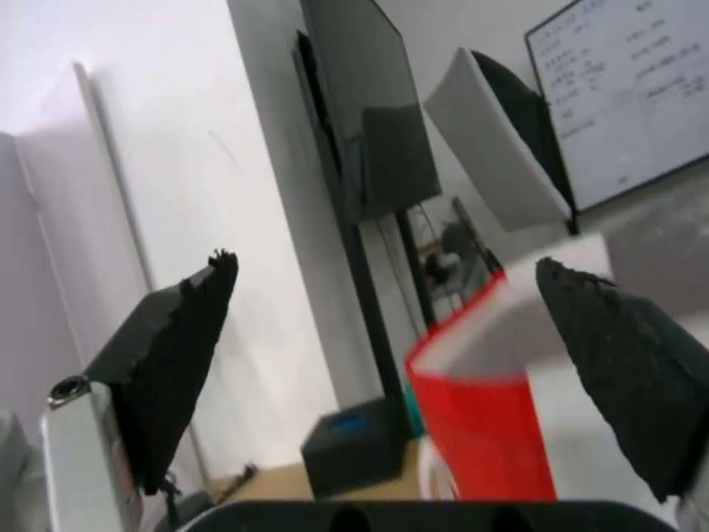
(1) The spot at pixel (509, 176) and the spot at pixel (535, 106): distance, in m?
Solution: Between the spot at pixel (509, 176) and the spot at pixel (535, 106), the distance is 0.26 meters.
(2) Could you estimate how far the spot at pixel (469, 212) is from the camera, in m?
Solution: The spot at pixel (469, 212) is at a depth of 2.85 meters.
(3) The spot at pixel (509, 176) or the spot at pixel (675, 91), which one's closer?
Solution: For the spot at pixel (675, 91) versus the spot at pixel (509, 176), closer to the camera is the spot at pixel (509, 176).
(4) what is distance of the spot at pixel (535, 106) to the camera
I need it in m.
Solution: The camera is separated from the spot at pixel (535, 106) by 1.61 meters.
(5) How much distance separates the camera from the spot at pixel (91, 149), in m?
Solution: The distance between the camera and the spot at pixel (91, 149) comes out to 1.06 meters.
